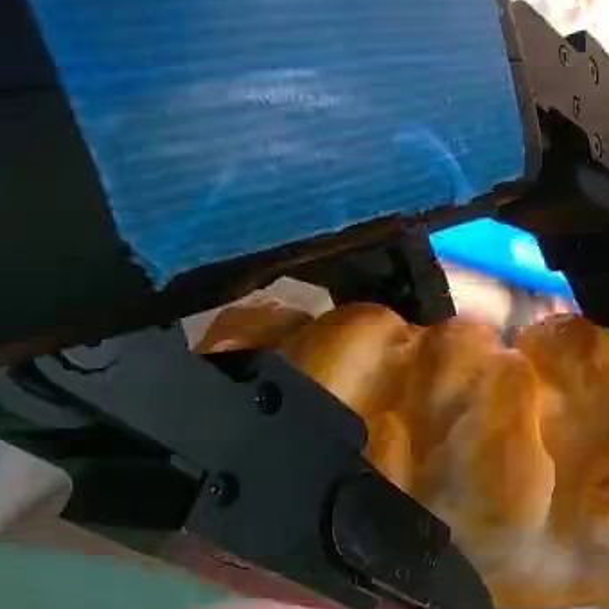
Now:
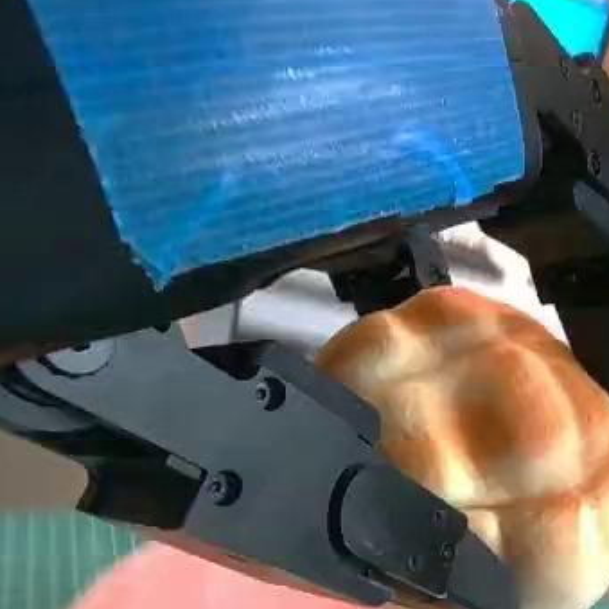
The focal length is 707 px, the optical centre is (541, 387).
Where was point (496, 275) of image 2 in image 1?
out of view
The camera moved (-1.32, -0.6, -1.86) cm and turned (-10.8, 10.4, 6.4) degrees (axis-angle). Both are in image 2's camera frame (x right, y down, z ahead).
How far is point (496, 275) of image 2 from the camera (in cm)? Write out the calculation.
Match in image 1: out of view, so can't triangulate
Depth ≈ 117.2 cm
